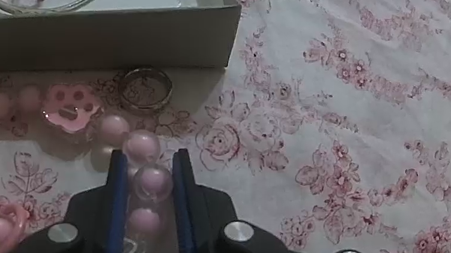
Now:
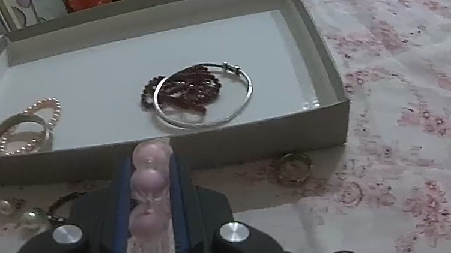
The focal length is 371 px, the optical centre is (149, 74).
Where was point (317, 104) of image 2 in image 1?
[194, 3]
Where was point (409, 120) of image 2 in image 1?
[319, 57]
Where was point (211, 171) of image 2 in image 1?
[32, 75]
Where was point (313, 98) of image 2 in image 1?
out of view
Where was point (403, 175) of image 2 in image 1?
[302, 129]
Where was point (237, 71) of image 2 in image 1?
out of view
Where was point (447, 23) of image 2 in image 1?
out of view
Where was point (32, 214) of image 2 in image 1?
out of view
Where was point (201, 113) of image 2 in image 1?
out of view
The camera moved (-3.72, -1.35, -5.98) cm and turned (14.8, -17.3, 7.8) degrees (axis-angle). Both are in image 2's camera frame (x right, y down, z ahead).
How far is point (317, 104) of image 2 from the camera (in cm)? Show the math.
Match in image 1: (194, 3)
Lens distortion: too large to triangulate
Depth by eye ≈ 23.1 cm
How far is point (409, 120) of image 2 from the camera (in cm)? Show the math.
Match in image 1: (319, 57)
Lens distortion: too large to triangulate
Depth by eye ≈ 19.2 cm
